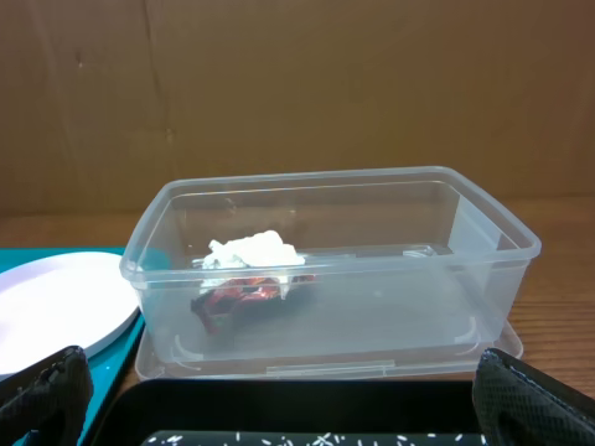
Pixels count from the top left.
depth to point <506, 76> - 22 inches
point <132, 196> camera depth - 24 inches
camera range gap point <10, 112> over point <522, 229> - 9 inches
